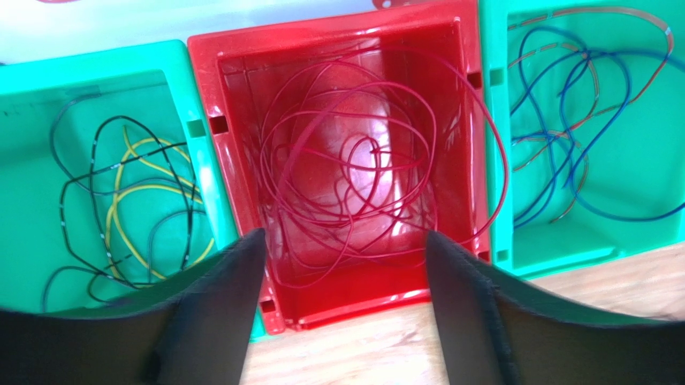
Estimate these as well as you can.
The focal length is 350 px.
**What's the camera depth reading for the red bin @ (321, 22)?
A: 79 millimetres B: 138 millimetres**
B

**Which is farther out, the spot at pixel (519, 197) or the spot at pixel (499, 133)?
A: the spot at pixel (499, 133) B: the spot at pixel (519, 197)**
B

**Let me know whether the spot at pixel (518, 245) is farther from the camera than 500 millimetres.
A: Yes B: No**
B

